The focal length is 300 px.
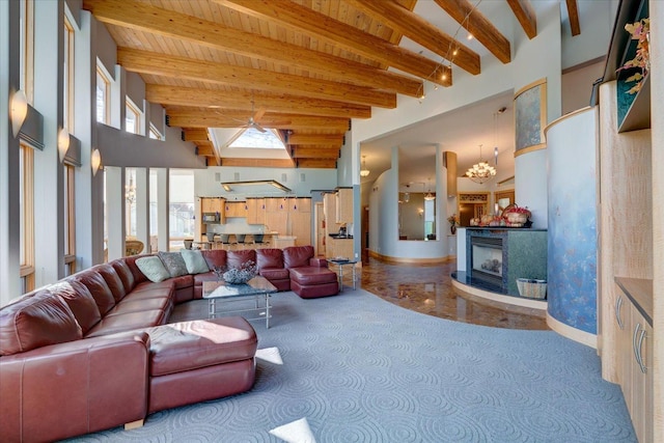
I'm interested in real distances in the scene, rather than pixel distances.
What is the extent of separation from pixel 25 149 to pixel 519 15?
654 cm

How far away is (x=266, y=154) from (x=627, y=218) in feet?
35.4

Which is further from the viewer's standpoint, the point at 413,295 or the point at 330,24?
the point at 413,295

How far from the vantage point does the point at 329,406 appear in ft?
6.84

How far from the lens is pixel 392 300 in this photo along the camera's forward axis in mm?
4898

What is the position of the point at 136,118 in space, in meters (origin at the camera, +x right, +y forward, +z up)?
(-4.27, 6.46, 2.24)

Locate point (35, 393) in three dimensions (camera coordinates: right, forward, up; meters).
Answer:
(-1.63, 1.63, -0.95)

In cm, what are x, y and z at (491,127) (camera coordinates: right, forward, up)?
(411, 766, 244)

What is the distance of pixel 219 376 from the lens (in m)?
2.13

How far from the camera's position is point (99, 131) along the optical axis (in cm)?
447

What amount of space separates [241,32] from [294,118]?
339 centimetres

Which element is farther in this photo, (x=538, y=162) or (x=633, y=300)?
(x=538, y=162)

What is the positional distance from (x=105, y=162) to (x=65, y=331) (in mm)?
3505

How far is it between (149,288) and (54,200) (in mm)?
1513

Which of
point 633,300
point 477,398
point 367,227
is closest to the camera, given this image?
point 633,300

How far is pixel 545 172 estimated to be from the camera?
15.3 ft

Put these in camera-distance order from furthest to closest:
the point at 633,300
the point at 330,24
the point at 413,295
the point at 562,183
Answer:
the point at 413,295, the point at 330,24, the point at 562,183, the point at 633,300

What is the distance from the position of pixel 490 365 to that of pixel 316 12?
15.5ft

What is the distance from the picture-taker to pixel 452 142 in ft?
29.2

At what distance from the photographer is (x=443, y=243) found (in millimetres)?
9297

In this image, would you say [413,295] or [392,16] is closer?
[392,16]

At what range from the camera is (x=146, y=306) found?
10.7ft

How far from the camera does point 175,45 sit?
5.07 metres
